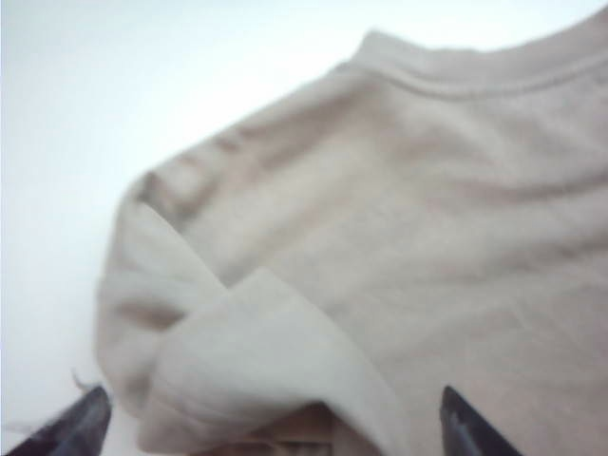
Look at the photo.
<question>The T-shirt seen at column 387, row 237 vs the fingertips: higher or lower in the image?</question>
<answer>Higher.</answer>
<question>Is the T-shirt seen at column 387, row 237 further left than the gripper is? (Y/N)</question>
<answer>N.</answer>
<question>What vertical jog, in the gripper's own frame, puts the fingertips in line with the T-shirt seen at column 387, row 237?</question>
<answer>Down: 0.022 metres.</answer>
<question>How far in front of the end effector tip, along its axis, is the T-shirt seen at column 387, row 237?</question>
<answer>Approximately 0.111 metres.</answer>
